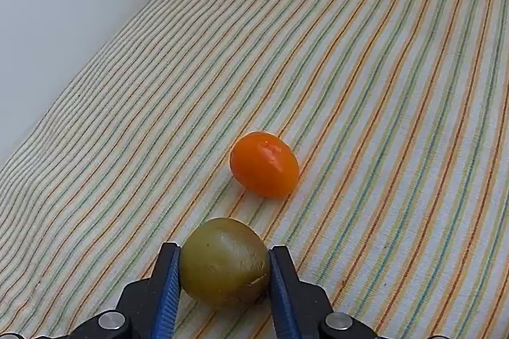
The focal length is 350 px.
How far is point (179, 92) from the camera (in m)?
0.179
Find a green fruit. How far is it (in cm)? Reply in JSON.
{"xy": [225, 261], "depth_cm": 10.4}
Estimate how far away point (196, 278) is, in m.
0.106
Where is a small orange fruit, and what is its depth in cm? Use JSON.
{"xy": [264, 165], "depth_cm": 11.6}
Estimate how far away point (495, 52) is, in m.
0.112
